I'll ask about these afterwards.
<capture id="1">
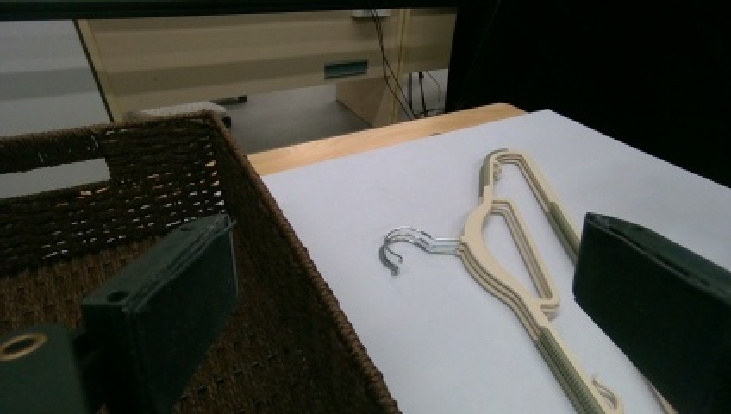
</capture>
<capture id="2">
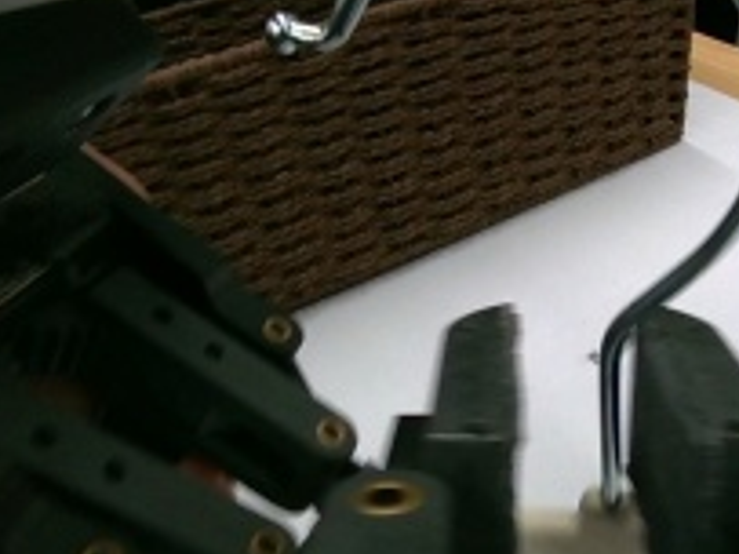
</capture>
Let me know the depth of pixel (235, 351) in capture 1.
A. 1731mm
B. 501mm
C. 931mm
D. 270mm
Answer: D
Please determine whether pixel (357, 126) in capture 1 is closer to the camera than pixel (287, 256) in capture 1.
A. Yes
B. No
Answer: B
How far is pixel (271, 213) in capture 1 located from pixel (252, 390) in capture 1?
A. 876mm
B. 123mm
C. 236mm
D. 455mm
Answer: B
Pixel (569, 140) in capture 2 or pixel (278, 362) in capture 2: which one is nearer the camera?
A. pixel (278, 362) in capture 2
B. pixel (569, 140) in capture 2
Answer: A
